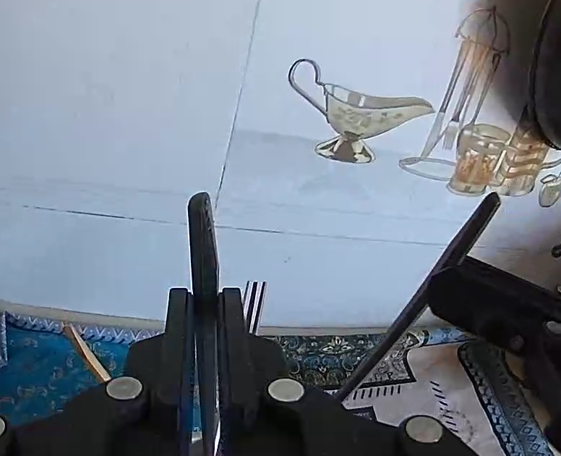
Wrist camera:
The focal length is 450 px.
The scene depth at the spot at pixel (405, 16) is 30.8cm.
The scene depth at the spot at pixel (437, 2) is 30.5cm.
The scene depth at the spot at pixel (333, 411) is 7.7cm.
The scene depth at the spot at pixel (231, 261) is 42.0cm.
The scene depth at the spot at pixel (139, 55) is 28.7cm.
The scene depth at the spot at pixel (463, 14) is 31.4cm.
